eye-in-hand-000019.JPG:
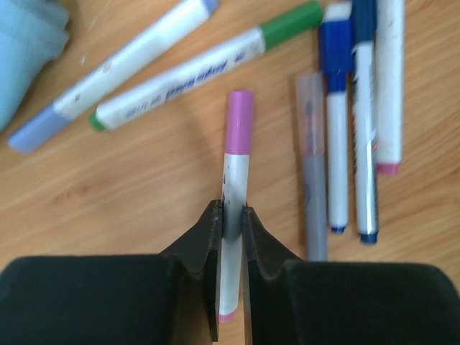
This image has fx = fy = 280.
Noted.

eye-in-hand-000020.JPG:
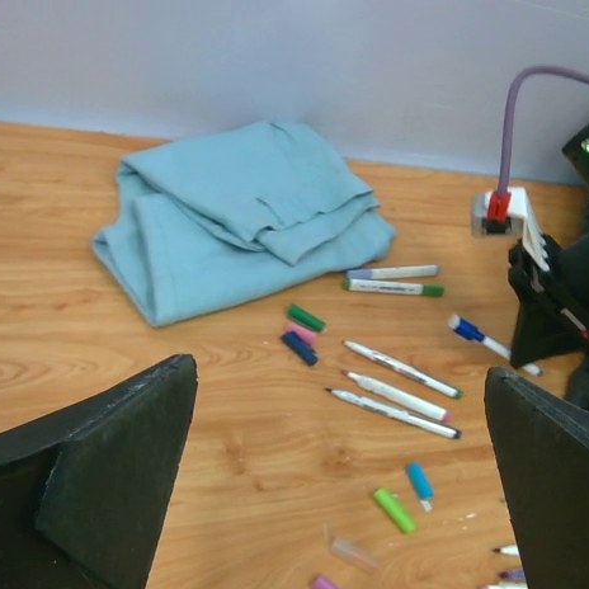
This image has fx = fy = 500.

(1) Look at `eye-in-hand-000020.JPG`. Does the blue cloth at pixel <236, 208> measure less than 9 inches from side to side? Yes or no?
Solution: no
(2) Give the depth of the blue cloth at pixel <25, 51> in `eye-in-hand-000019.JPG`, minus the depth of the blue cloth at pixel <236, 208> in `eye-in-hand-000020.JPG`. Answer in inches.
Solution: -16.1 inches
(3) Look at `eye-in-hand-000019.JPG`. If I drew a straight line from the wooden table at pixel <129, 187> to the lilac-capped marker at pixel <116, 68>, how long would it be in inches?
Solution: 2.4 inches
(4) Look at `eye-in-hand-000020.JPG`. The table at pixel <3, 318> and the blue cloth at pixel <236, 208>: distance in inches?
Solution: 9.4 inches
